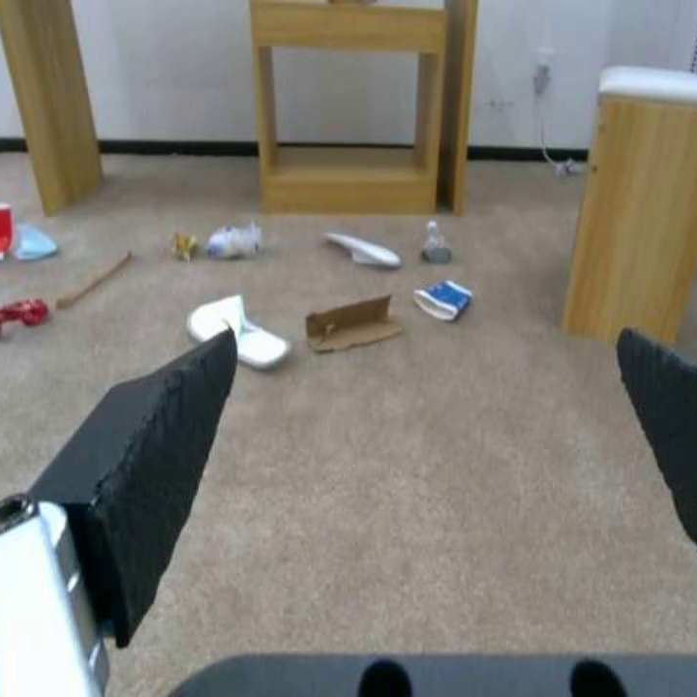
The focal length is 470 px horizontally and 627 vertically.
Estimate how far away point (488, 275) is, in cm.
128.9
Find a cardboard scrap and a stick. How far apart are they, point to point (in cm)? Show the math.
Cardboard scrap: pixel (366, 322), depth ~ 104.5 cm
Stick: pixel (66, 301), depth ~ 106.4 cm
Difference across the image ~ 69.7 cm
Depth difference = 106.4 - 104.5 = 1.9 cm
Distance = sqrt(difference across the image**2 + depth difference**2) = sqrt(69.7**2 + 1.9**2) = 69.7 cm
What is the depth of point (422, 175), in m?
1.591
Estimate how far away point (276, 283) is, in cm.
119.7
